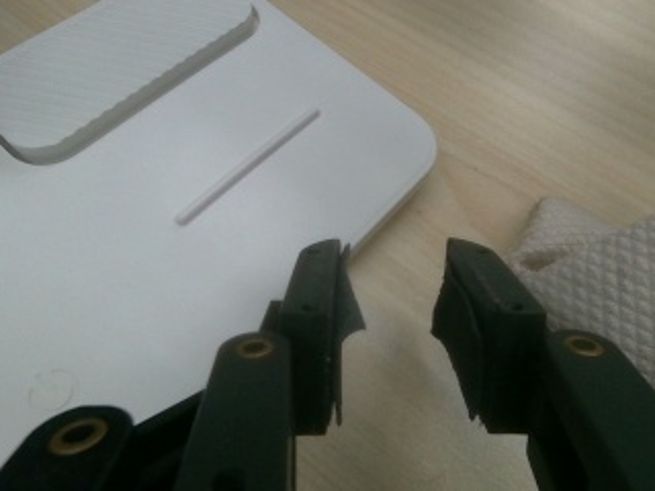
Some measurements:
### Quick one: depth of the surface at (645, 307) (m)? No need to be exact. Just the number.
0.10

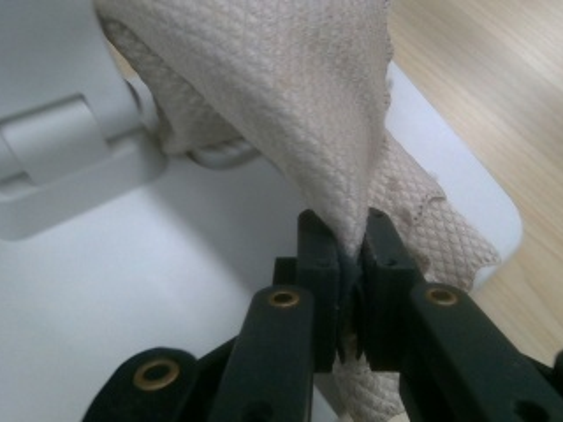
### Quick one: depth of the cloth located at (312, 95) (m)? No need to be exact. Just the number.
0.08

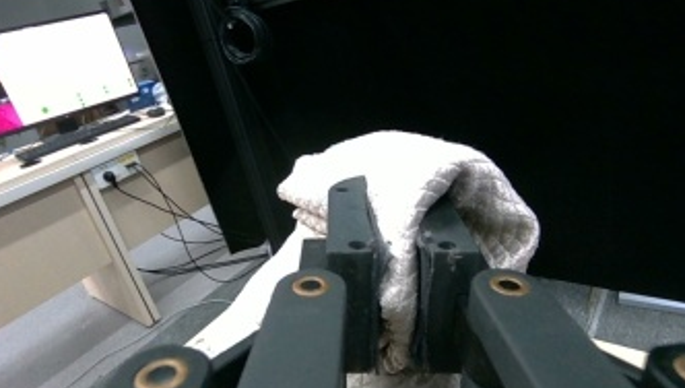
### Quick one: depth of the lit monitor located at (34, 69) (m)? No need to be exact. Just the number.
1.71

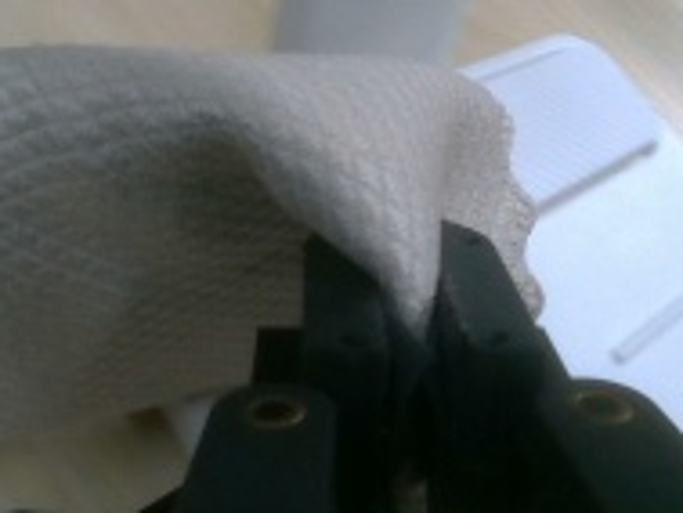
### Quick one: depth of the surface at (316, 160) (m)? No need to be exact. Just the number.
0.08

